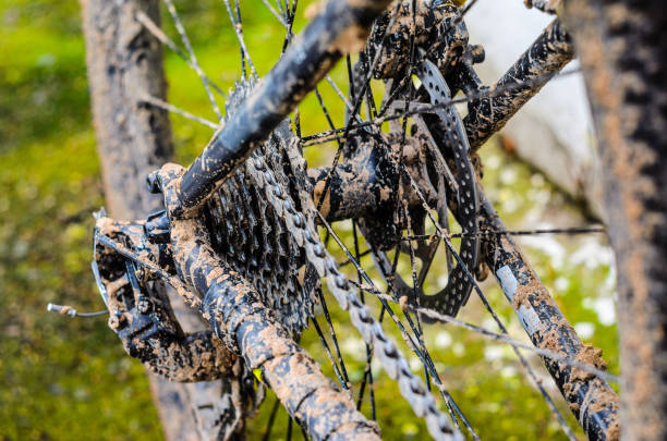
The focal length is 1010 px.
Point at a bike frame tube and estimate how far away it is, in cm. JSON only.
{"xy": [519, 74], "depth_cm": 59.2}
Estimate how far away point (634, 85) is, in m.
0.387
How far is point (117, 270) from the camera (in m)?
0.680
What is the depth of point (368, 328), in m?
0.489
